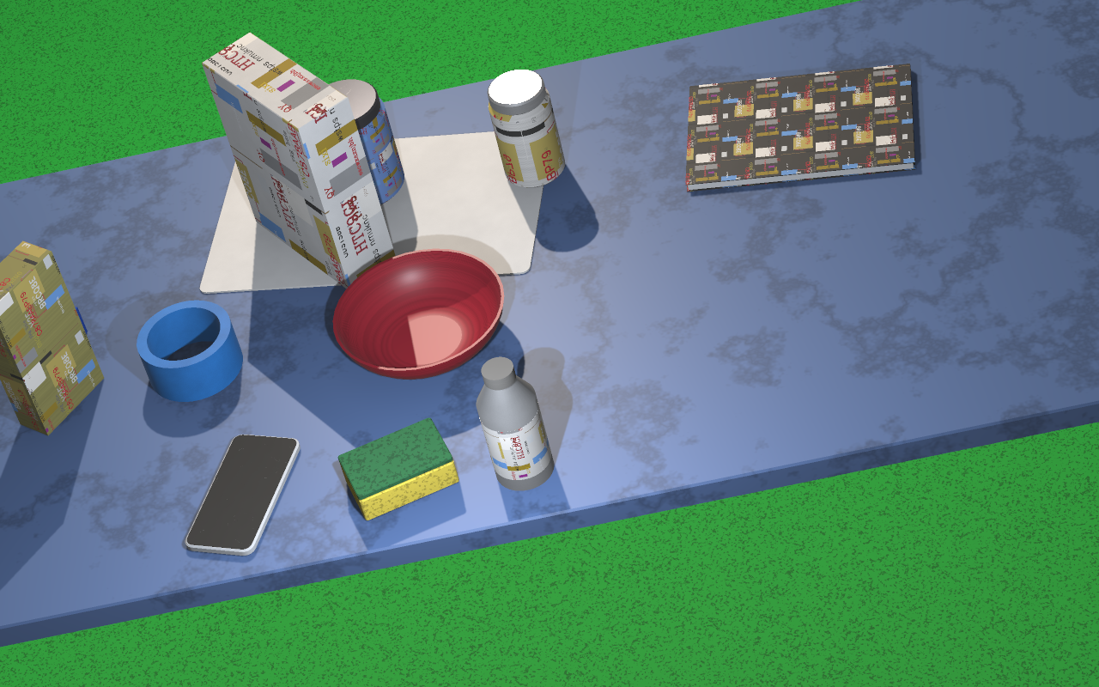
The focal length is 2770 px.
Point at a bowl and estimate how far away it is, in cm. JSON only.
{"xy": [419, 313], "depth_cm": 279.9}
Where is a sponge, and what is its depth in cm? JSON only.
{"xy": [398, 468], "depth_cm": 260.2}
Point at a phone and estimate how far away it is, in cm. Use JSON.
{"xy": [242, 495], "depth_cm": 265.4}
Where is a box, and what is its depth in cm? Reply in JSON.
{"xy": [41, 341], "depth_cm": 272.7}
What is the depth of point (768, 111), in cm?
291.7
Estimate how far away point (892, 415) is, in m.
2.58
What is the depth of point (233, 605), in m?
3.81
